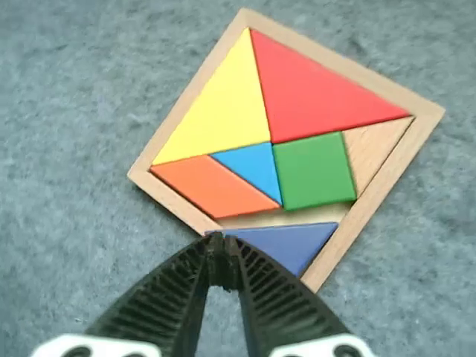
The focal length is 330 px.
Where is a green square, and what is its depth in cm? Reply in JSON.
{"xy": [312, 170], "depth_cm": 16.7}
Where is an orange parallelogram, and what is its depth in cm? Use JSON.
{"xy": [212, 185], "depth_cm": 17.7}
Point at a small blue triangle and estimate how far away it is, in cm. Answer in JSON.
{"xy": [256, 163], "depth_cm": 17.3}
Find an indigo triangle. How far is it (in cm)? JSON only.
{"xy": [290, 242], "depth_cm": 16.7}
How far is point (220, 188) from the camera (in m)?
0.176
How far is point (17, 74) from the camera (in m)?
0.230
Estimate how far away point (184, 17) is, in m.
0.207
